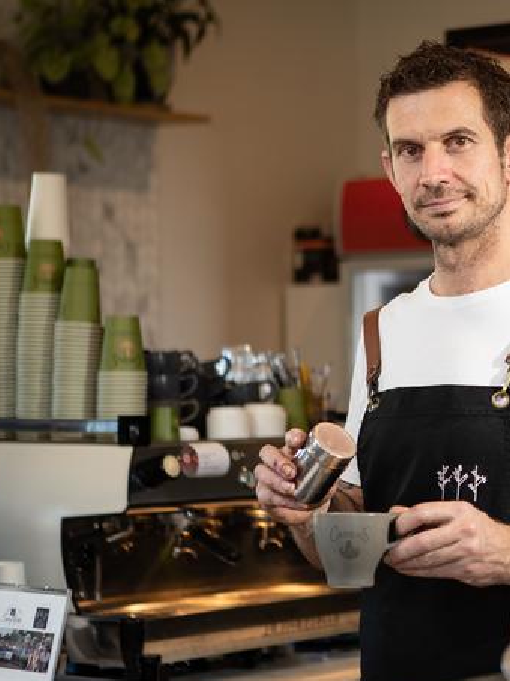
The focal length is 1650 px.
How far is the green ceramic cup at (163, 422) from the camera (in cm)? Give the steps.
Endpoints: (164, 402), (164, 444)
True span ≈ 8.5 cm
Span in the image = 444 − 402 = 42 px
Depth = focal length × true span / span in the image = 1650 × 8.5 / 42 = 333.9 cm
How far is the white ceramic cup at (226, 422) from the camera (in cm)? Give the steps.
Endpoints: (206, 422), (250, 422)
True span ≈ 9.5 cm
Span in the image = 250 − 206 = 44 px
Depth = focal length × true span / span in the image = 1650 × 9.5 / 44 = 356.2 cm
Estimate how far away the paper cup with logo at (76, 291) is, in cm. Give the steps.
Endpoints: (80, 257), (80, 322)
True span ≈ 13.1 cm
Span in the image = 322 − 257 = 65 px
Depth = focal length × true span / span in the image = 1650 × 13.1 / 65 = 332.5 cm
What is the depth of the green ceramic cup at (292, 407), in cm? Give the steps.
Endpoints: (289, 385), (297, 428)
True span ≈ 9.8 cm
Span in the image = √((297 − 289)² + (428 − 385)²) = 44 px
Depth = focal length × true span / span in the image = 1650 × 9.8 / 44 = 367.5 cm
